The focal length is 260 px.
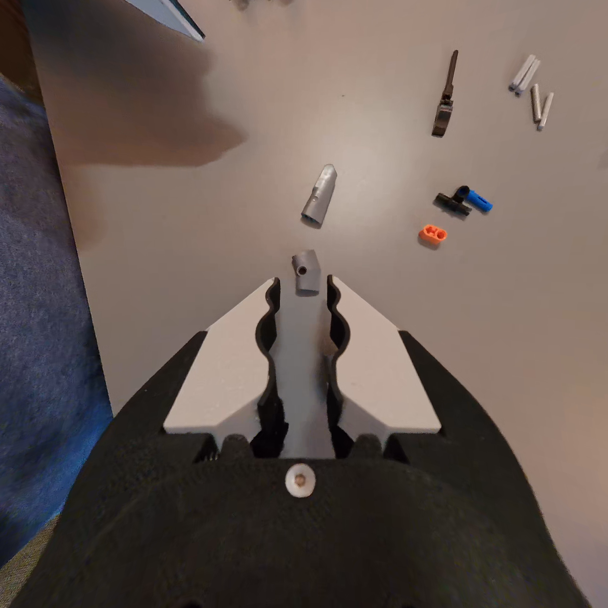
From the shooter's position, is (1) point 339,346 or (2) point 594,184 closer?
(1) point 339,346

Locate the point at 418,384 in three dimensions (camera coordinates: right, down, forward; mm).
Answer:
(33, 23, 74)

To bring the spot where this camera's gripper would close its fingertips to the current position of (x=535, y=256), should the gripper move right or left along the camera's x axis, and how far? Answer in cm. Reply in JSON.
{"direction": "right", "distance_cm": 15.3}

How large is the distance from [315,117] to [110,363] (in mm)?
225

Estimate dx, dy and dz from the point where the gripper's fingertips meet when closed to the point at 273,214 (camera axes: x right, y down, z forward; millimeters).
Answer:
(-22, -48, 26)

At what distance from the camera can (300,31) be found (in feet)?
0.601

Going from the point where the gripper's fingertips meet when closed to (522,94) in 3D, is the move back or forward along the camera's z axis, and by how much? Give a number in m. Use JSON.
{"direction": "forward", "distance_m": 0.021}

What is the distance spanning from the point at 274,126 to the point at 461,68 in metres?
0.135

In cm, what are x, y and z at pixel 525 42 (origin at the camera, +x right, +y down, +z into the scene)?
(15.2, -18.0, 17.5)

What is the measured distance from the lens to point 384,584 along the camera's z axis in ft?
0.125

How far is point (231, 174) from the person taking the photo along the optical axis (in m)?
0.181

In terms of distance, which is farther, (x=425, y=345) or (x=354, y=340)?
(x=425, y=345)

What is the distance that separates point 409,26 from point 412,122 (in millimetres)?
70

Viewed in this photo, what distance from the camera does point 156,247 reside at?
18.0 cm

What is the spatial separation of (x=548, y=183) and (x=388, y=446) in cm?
21.2

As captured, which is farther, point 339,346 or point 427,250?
point 427,250

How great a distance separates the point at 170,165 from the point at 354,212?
5.35 inches

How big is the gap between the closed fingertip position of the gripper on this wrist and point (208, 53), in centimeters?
18.4

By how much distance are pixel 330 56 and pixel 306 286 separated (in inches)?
6.52

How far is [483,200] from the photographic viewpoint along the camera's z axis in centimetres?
16.7

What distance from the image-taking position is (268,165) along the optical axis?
0.591 feet

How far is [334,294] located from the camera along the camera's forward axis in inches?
4.75

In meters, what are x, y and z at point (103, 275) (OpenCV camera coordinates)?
(-0.142, -0.021, 0.181)

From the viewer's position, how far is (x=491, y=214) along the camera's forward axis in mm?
171

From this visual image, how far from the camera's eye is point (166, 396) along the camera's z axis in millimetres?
69
